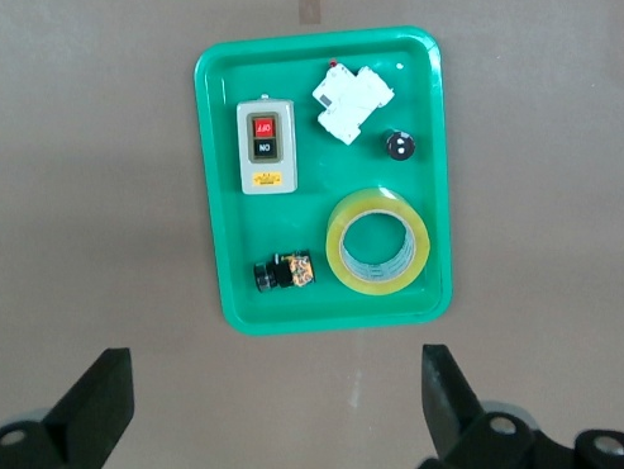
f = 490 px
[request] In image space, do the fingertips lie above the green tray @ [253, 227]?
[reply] No.
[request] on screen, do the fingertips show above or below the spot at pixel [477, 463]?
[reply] Above.
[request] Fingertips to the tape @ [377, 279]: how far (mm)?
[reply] 387 mm.
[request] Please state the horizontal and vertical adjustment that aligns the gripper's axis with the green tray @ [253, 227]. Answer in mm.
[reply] Left by 56 mm, down by 40 mm.
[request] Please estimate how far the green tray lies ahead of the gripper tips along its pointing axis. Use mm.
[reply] 406 mm.
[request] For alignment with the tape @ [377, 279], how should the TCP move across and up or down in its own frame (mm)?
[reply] Right by 84 mm, down by 90 mm.
